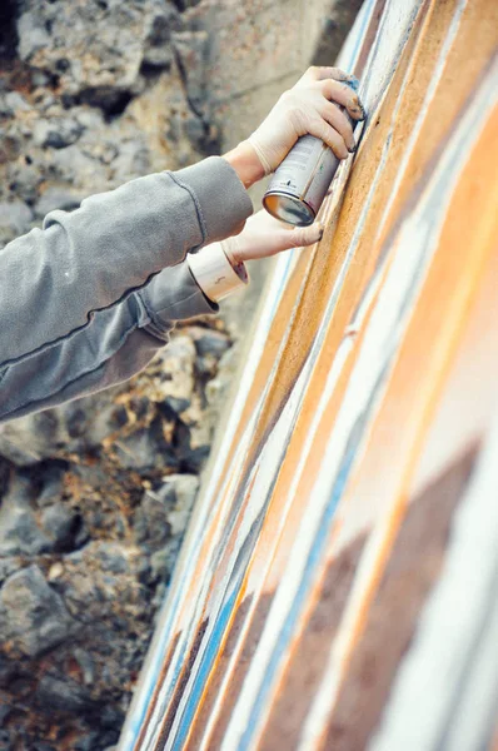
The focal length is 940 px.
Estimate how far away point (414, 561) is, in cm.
63.2
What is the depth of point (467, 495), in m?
0.621
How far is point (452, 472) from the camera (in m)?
0.632
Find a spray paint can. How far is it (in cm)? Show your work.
Pixel: (303, 180)
Endpoints: (280, 219), (355, 79)
Apparent size = sqrt((355 - 280)^2 + (219 - 79)^2) = 159 px
Physical size: about 17.0 cm
Distance = focal length * physical size / apparent size = 940 * 17.0 / 159 = 100.5 cm
